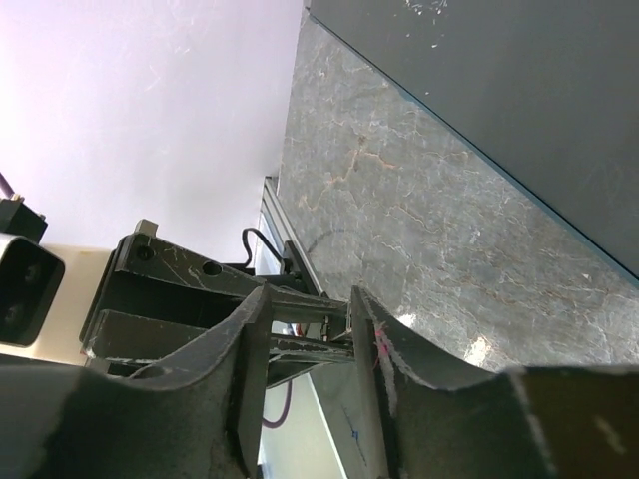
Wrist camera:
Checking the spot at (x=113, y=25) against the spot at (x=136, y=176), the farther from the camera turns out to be the spot at (x=136, y=176).
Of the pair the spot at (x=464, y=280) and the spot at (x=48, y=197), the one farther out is the spot at (x=48, y=197).
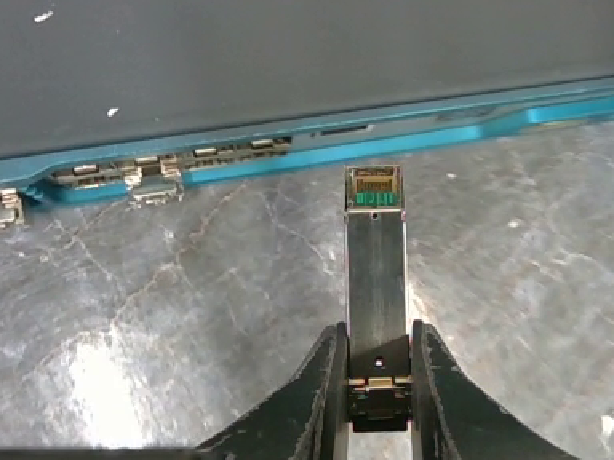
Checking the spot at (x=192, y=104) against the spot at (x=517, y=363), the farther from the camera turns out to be the spot at (x=517, y=363).
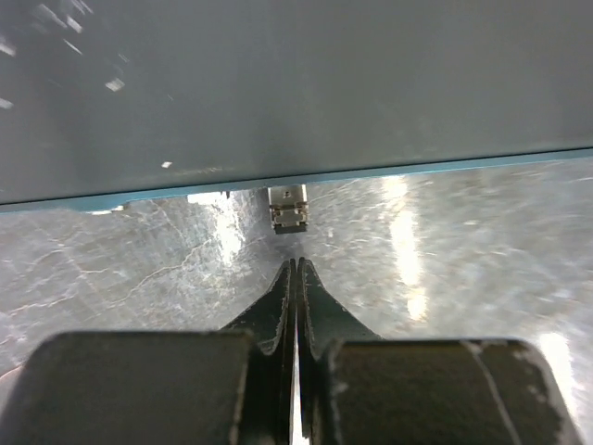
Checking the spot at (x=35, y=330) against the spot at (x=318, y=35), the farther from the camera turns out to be the spot at (x=35, y=330).
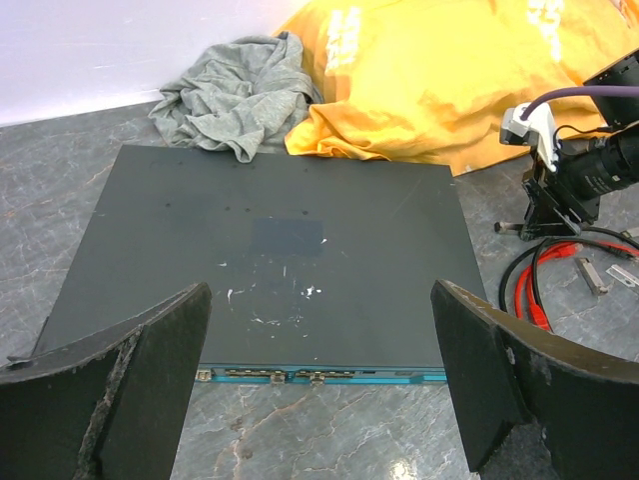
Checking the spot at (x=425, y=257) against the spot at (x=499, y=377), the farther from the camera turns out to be the spot at (x=425, y=257).
